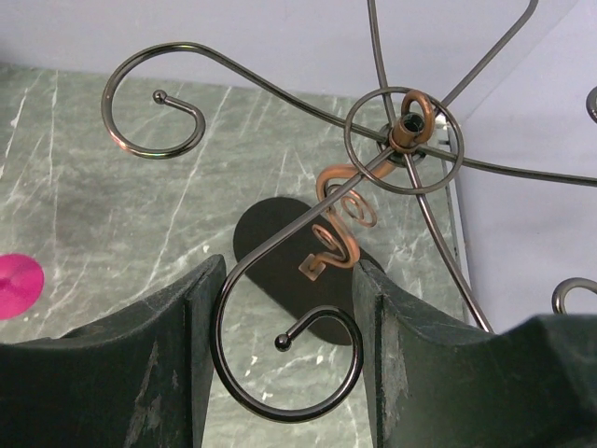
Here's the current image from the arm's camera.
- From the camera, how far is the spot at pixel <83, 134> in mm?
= 488
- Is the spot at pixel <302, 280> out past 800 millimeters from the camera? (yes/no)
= no
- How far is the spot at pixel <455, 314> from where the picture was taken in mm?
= 484
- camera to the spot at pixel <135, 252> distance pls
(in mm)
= 447
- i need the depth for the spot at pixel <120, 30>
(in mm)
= 455
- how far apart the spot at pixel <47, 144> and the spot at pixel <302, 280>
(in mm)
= 378
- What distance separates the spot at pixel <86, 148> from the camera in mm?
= 482
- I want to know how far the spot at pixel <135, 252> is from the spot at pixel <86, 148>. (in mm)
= 161
